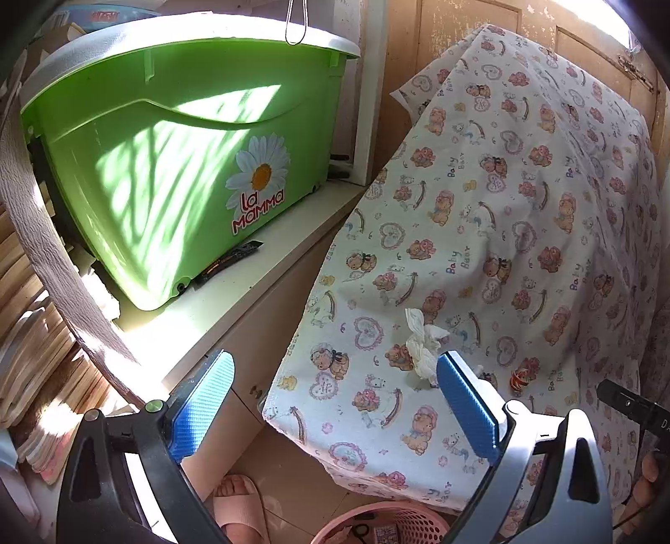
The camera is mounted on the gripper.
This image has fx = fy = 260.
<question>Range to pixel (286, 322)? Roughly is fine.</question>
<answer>16 inches.</answer>
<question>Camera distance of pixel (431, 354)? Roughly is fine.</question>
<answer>9 inches.</answer>
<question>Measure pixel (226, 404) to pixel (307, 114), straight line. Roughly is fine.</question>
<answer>17 inches.</answer>
